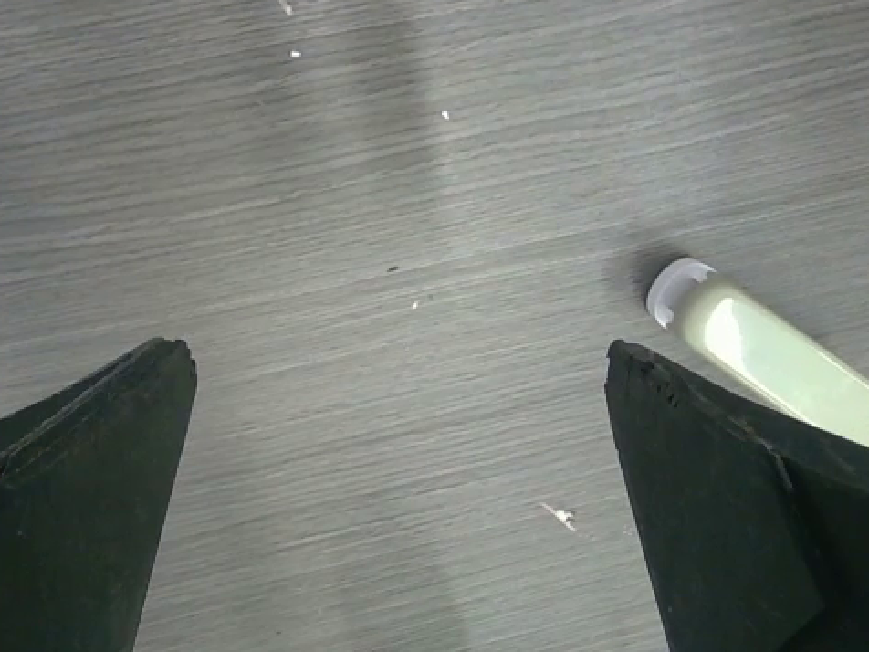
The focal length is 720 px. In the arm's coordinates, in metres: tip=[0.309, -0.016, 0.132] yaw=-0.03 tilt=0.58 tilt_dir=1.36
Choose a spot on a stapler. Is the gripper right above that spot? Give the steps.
Stapler: pixel (785, 362)
Going straight down, the gripper lands at: (360, 217)
Offset right in the picture ≈ 0.147 m
Offset up in the picture ≈ -0.047 m
Picture right, in the arm's axes = (cos(yaw), sin(yaw)) = (cos(-0.03), sin(-0.03)) = (1.000, -0.030)
Picture up, in the arm's axes = (-sin(yaw), cos(yaw)) = (0.030, 1.000)
Move = offset right × picture right + offset up × picture up = 0.147 × (1.000, -0.030) + (-0.047) × (0.030, 1.000) = (0.146, -0.051) m
Goal = tip + move = (0.309, -0.016) + (0.146, -0.051) = (0.455, -0.067) m
Distance to move = √(0.146² + (-0.051)²) = 0.155 m
Lined up (within 0.02 m)? 0.155 ≥ 0.02, so no
